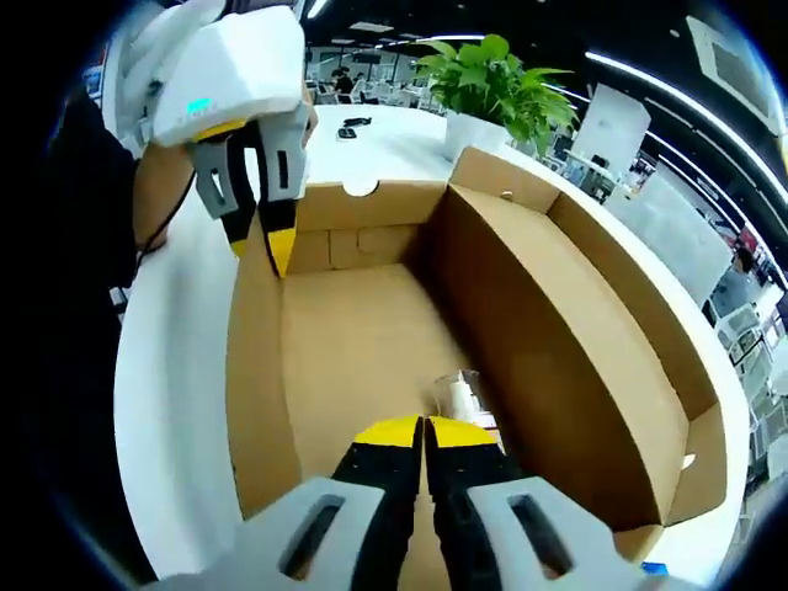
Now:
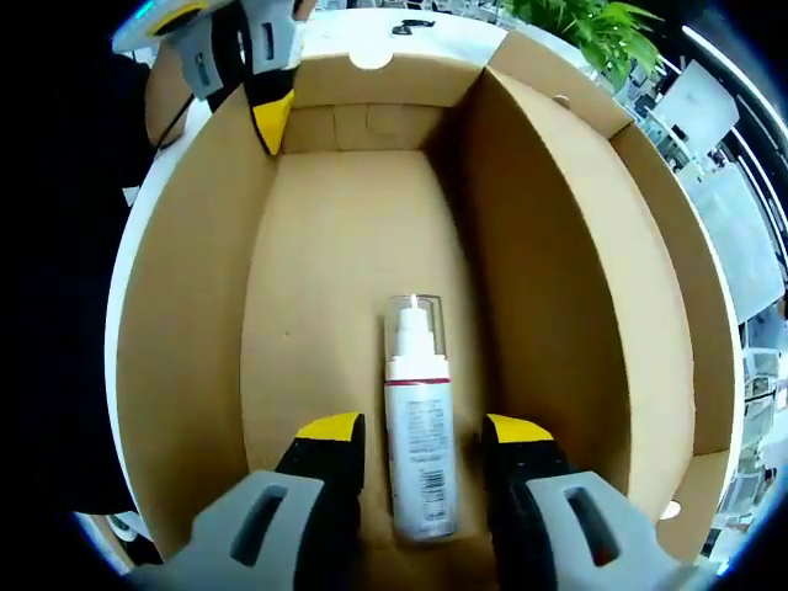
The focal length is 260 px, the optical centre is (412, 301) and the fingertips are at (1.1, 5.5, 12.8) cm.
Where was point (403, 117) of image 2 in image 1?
[386, 236]
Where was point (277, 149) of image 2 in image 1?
[285, 272]
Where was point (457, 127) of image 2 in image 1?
[429, 239]
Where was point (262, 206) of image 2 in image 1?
[280, 324]
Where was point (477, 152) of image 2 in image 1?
[451, 259]
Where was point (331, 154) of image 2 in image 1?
[327, 273]
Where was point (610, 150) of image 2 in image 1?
[551, 226]
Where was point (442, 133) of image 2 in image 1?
[417, 246]
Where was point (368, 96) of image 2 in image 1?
[360, 221]
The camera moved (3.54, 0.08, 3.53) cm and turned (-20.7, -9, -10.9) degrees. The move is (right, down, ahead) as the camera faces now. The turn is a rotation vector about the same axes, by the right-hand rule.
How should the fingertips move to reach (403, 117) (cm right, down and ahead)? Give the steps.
In image 1: (386, 236)
Lens distortion: significant, but it mostly cancels in the depth
Without the rotation = (386, 236) rotated by (20.7, 9, 10.9) degrees = (451, 121)
Parallax in x = 451 - 403 = 48 px
Pixels from centre = 451 - 412 = 39 px
Depth = (focal length * move right - pixels from centre * move ahead) / parallax = (260 * 3.54 - 39 * 3.53) / 48 = (920.4 - 137.67) / 48 = 782.73 / 48 = 16.3 cm
Right of the camera ~ -0.7 cm
Down from the camera ~ -14.1 cm
From the fingertips = (right, down, depth) - fingertips = (-0.7, -14.1, 16.3) - (1.1, 5.5, 12.8) = (-1.8, -19.6, 3.5) cm
If I closed now, would that point be between the fingertips? no
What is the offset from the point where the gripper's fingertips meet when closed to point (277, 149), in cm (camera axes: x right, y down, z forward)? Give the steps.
In image 1: (285, 272)
Lens distortion: too large to triangulate
Depth by eye ~ 14.3 cm
Right of the camera ~ -9.5 cm
Down from the camera ~ -10.8 cm
From the fingertips = (right, down, depth) - fingertips = (-9.5, -10.8, 14.3) - (1.1, 5.5, 12.8) = (-10.6, -16.3, 1.5) cm
If I closed now, would that point be between the fingertips? no
